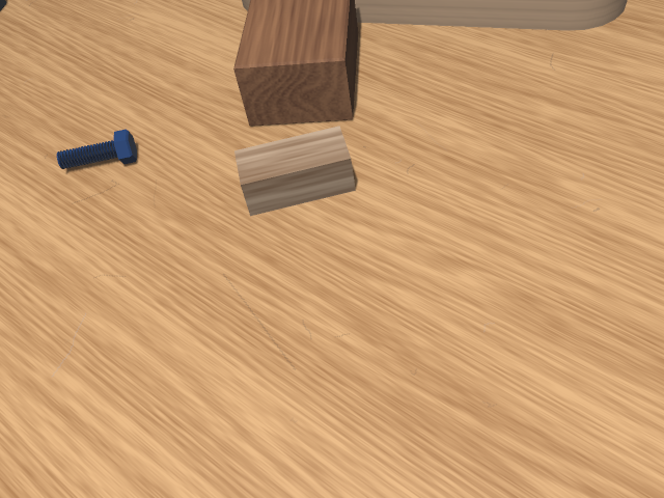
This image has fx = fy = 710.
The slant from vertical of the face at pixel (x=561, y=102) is 90 degrees.
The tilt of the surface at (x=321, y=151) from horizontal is 0 degrees.
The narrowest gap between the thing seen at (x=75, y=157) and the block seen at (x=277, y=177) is 5.0 cm.
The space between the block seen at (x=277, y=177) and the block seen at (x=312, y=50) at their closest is 2.3 cm.
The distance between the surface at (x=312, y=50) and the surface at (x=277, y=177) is 6.0 cm.
